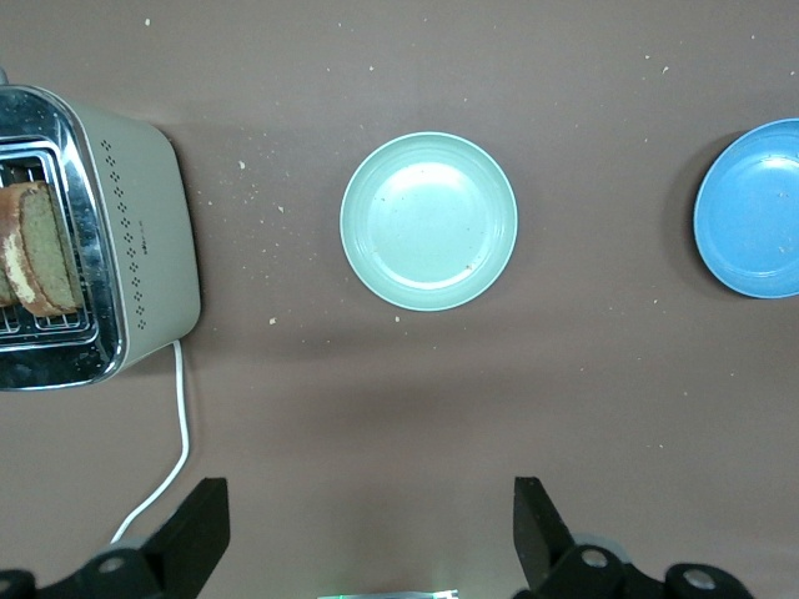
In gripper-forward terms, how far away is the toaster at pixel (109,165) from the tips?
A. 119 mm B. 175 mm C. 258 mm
C

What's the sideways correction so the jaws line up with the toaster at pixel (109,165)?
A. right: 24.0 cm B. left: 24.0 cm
B

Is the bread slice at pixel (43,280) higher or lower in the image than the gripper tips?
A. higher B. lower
A

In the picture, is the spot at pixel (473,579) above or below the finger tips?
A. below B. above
A

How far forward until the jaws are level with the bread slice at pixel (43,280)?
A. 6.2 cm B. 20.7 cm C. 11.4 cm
B

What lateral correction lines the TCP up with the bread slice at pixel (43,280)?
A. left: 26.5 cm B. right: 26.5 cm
A

